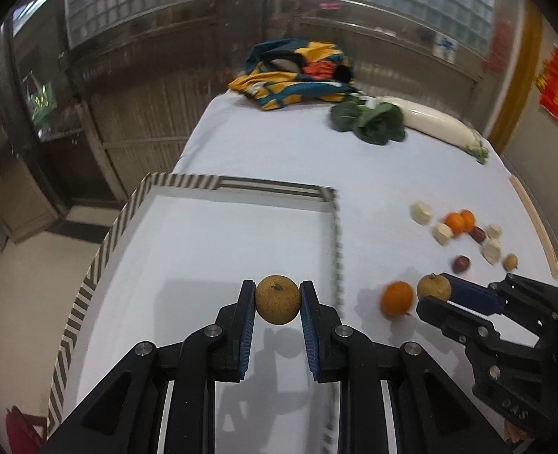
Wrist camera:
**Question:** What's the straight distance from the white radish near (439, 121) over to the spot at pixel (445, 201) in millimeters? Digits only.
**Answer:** 256

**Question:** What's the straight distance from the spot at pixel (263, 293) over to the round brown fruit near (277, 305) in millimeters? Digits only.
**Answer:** 9

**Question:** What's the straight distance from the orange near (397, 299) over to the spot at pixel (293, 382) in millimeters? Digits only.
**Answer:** 109

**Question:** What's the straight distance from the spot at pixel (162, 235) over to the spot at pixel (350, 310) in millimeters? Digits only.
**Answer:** 205

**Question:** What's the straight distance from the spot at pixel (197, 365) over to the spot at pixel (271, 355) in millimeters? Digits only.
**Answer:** 119

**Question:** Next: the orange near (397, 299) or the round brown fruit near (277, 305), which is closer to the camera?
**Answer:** round brown fruit

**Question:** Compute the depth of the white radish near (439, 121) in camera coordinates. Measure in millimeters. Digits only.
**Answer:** 399

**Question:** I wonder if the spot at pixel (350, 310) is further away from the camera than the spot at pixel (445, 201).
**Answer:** no

